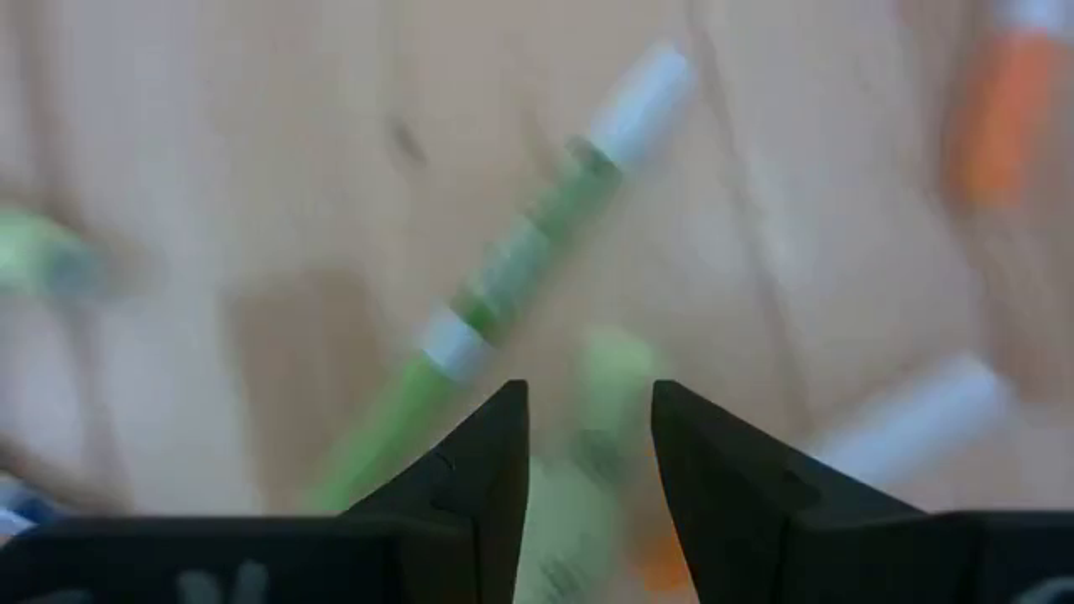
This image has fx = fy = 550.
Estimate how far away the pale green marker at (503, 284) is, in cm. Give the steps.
True size ≈ 1.3 cm
Edges: (482, 268), (525, 301)
Apparent size = sqrt((525 - 482)^2 + (301 - 268)^2) = 54 px
Distance = focal length * true size / apparent size = 550 * 1.3 / 54 = 13.2 cm
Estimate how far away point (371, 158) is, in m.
0.13
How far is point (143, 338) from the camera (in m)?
0.14
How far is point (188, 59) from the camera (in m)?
0.14
